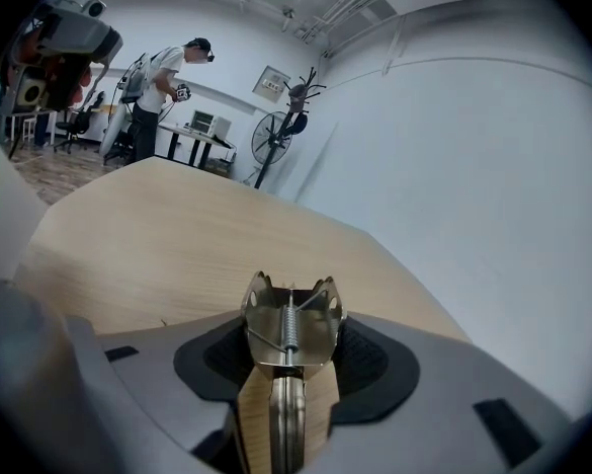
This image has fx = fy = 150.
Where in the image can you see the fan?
column 272, row 133

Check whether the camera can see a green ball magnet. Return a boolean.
false

